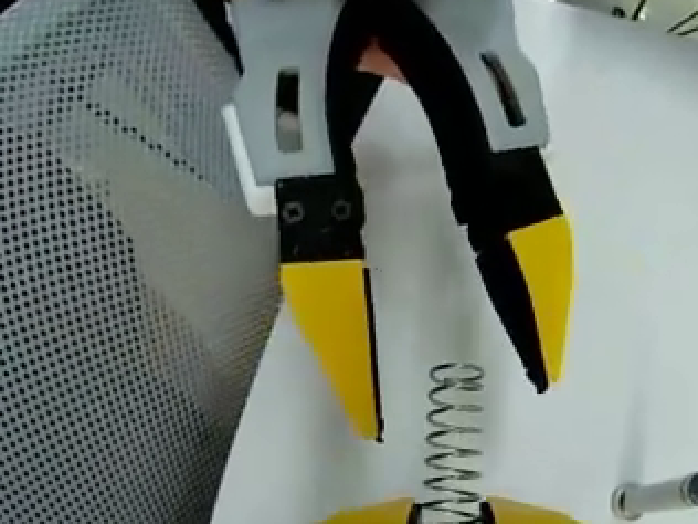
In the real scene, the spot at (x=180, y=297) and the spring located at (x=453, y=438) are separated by 140 mm, point to point.
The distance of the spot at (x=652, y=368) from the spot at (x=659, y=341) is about 15 mm.
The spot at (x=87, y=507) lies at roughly 159 mm from the camera.
